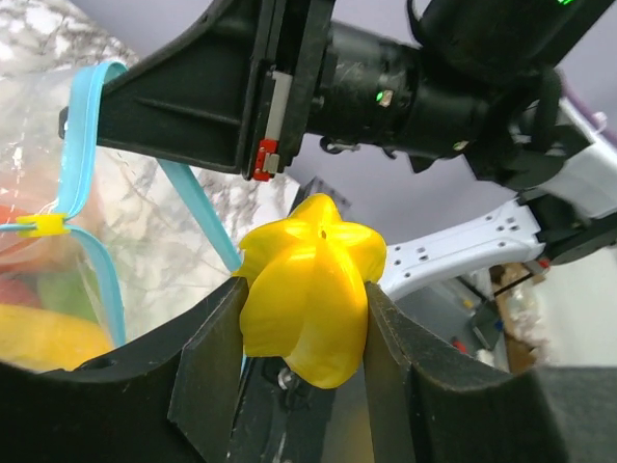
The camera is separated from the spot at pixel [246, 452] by 43.1 centimetres.
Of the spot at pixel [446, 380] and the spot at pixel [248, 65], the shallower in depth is the spot at pixel [446, 380].
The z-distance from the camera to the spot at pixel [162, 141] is 19.2 centimetres.
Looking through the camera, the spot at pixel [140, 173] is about 53.4 centimetres away.
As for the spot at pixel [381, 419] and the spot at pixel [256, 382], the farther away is the spot at pixel [256, 382].
